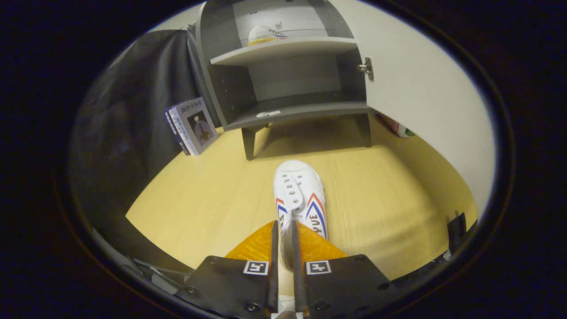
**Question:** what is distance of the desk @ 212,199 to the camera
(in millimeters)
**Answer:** That's 284 millimeters.

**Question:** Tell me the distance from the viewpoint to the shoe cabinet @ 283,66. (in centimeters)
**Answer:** It's 42.0 centimeters away.

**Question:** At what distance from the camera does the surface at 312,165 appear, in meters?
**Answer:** That's 0.316 meters.

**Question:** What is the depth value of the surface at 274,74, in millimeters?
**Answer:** The surface at 274,74 sits about 447 millimeters away.

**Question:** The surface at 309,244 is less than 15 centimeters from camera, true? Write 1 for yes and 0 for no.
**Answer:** 1

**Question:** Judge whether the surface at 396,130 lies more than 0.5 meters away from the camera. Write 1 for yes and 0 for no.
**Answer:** 0

